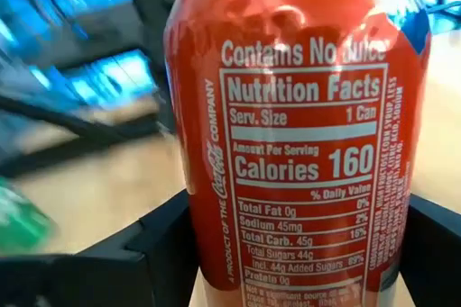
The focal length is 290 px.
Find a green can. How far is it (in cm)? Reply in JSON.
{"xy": [15, 226], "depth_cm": 35.1}
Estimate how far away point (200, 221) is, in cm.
7.5
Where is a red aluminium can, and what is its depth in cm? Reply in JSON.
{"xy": [298, 55], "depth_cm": 5.3}
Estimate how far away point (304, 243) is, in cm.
6.5
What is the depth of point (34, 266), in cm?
3.4
